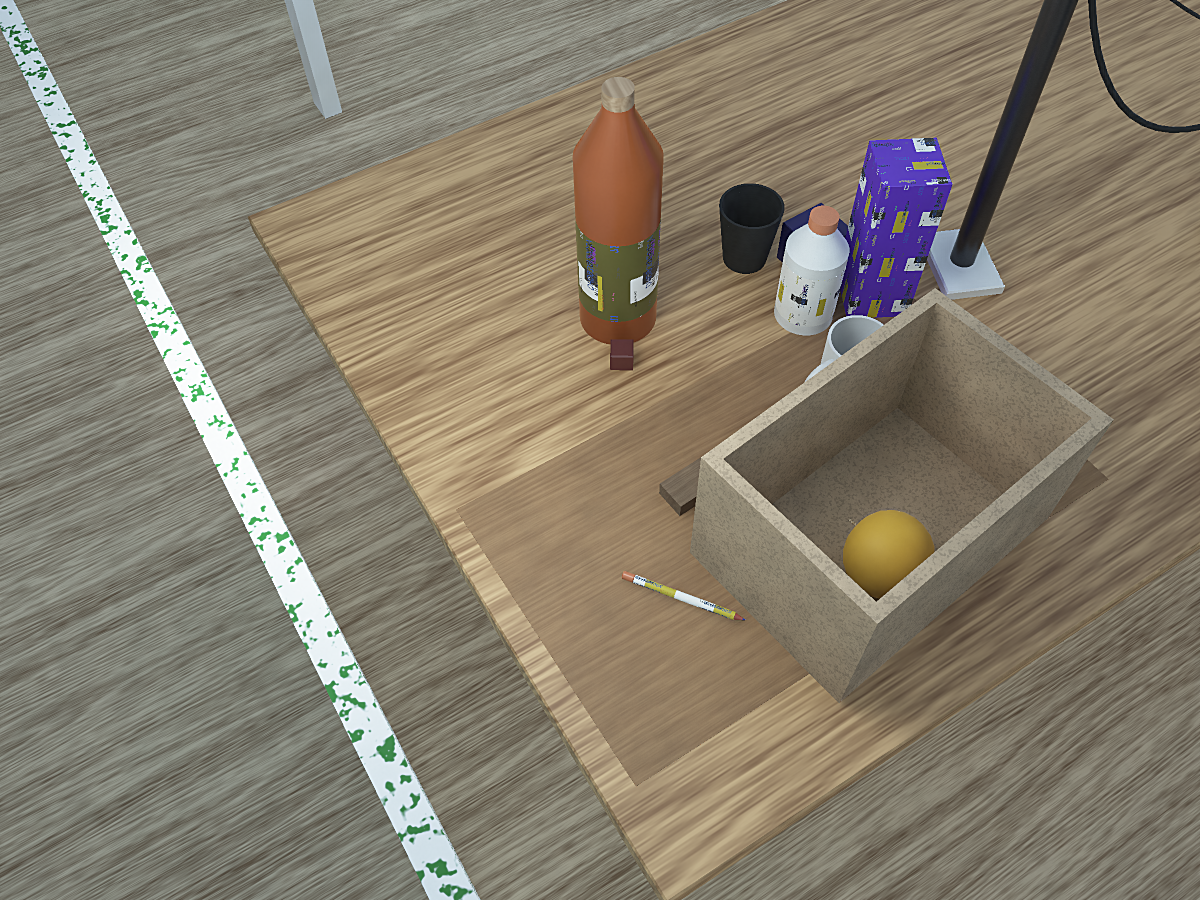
Is the distance from the camera to the spot at pixel (x=432, y=221) smaller than the distance from the camera to the bottle near (x=812, y=274)? True or false? -> false
What distance is the spot at pixel (x=690, y=504) from the camera at, in cm? -> 106.0 cm
the depth at the cube near (x=621, y=354), in cm? -> 115.0 cm
I'd like the distance from the camera to the cup near (x=749, y=211). Measure in cm. -> 123.9 cm
What is the depth value of the box near (x=893, y=224), in cm? -> 108.5 cm
Need depth of the spot at pixel (x=512, y=542) from the camera. Measure in cm. -> 105.0 cm
